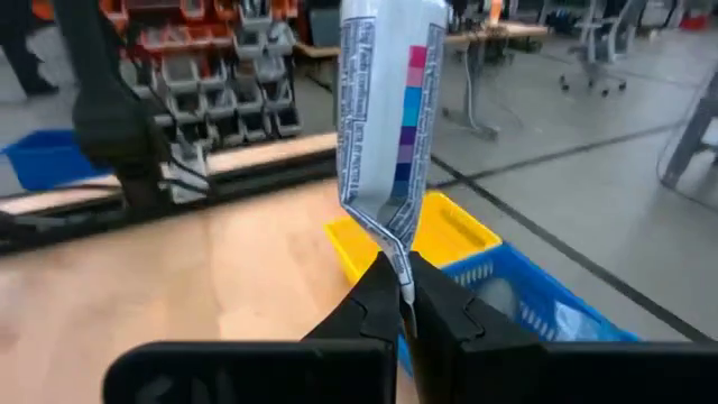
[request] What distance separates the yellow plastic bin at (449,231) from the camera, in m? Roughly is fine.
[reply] 0.43 meters
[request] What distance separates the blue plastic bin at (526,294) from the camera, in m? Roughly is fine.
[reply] 0.33 meters
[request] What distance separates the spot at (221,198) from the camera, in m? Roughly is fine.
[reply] 0.52 meters
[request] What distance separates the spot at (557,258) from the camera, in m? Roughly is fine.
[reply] 1.67 meters
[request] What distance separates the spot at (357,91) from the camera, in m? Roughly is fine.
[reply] 0.09 meters
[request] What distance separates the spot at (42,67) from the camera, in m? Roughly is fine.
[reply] 2.03 meters
